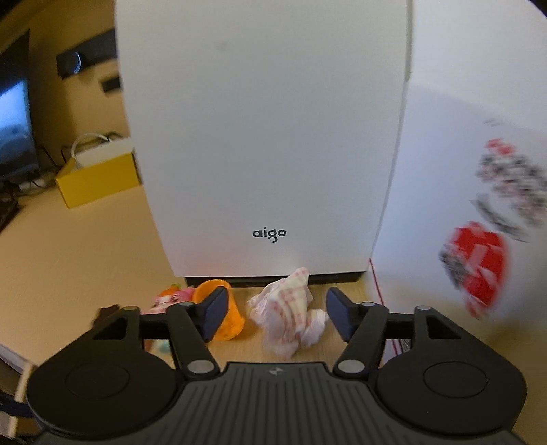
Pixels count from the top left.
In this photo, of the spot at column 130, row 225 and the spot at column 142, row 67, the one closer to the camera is the spot at column 142, row 67.
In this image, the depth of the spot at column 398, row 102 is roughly 14.6 centimetres.
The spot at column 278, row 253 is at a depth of 23.0 centimetres.
